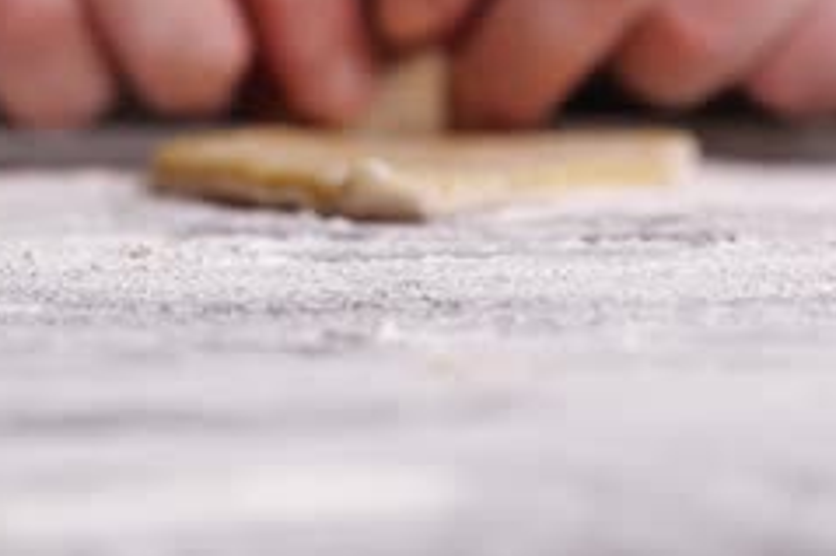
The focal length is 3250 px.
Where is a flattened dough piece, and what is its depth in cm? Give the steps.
Pixel: (414, 169)
Edge pixels: (155, 169), (694, 162)
Size in pixels = sqrt((694 - 155)^2 + (169 - 162)^2) = 539 px
Physical size: about 8.0 cm
Distance = focal length * physical size / size in pixels = 3250 * 8.0 / 539 = 48.2 cm
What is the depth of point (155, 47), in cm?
53.3
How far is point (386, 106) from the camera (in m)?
0.546
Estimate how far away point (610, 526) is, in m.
0.305
